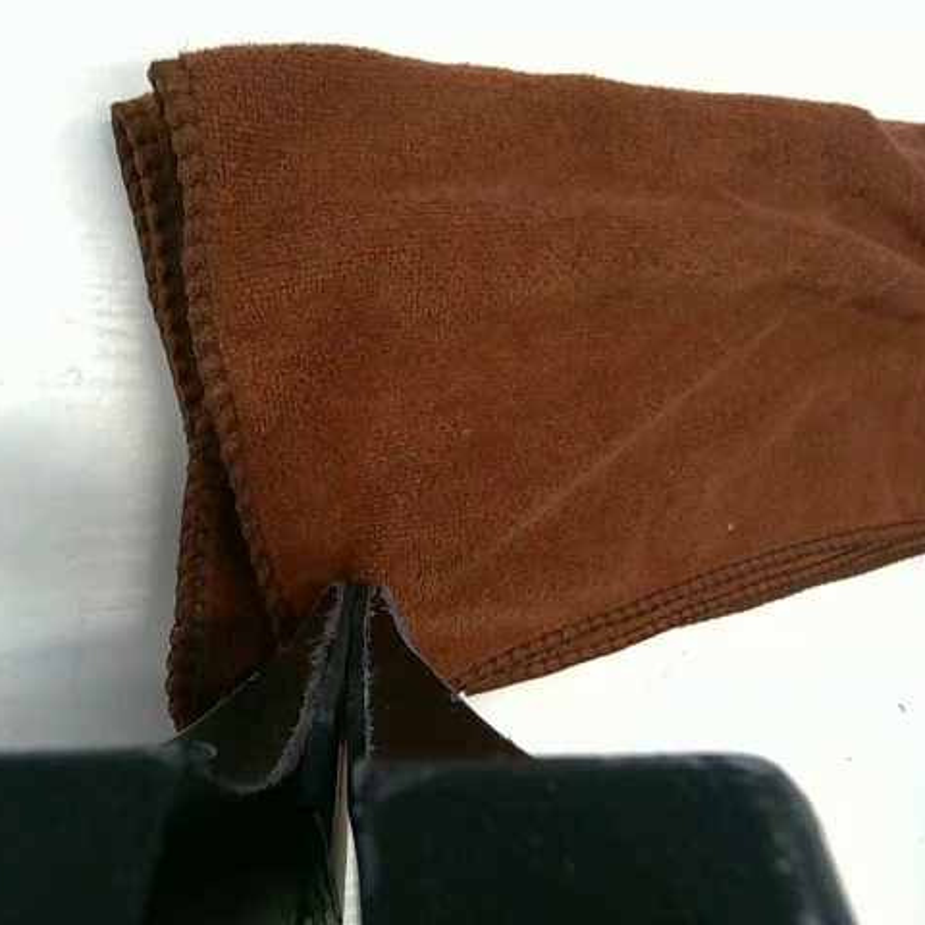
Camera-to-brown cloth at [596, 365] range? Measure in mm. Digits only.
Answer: 180
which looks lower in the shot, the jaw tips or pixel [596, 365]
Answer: the jaw tips
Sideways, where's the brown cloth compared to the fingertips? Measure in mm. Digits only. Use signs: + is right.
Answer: +55
